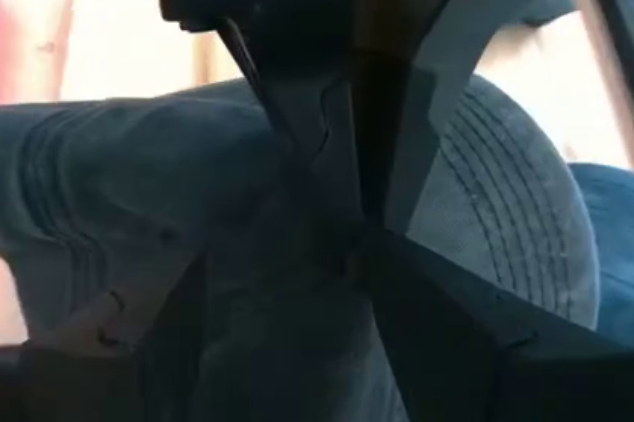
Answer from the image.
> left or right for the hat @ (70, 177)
Left.
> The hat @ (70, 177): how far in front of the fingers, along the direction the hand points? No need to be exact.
Still 0.03 meters.
